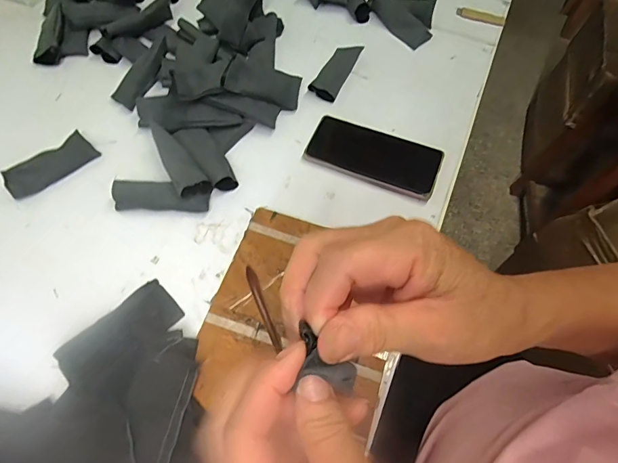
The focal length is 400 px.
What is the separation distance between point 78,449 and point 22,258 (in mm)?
216

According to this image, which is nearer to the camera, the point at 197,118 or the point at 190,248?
the point at 190,248

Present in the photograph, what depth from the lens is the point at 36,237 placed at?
441 millimetres

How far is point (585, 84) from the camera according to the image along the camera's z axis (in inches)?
41.63

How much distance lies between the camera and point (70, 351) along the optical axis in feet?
1.259

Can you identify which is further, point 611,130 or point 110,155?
point 611,130

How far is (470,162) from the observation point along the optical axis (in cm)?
145.3

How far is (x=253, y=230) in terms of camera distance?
440mm

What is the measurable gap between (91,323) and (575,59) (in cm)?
149.6

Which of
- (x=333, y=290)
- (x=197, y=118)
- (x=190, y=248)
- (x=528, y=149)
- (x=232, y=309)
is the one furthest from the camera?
(x=528, y=149)

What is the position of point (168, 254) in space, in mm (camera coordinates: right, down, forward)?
(-154, 26, 437)

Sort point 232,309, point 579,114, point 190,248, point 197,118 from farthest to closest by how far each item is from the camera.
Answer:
point 579,114, point 197,118, point 190,248, point 232,309

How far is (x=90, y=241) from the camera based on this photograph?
1.441 feet

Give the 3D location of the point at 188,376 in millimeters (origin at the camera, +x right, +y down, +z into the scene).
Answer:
(-105, 126, 346)

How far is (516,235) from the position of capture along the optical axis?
1.319 meters

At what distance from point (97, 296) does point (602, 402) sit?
0.426 metres

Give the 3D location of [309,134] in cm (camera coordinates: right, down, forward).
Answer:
(0.0, -12.7, 52.2)

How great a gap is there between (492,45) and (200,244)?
1.747 feet

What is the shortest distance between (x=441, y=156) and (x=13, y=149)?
0.538 meters

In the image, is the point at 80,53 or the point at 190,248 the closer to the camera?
the point at 190,248

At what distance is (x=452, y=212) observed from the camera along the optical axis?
136.3 cm

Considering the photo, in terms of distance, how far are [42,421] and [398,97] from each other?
551 mm

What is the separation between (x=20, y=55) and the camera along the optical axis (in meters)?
0.575
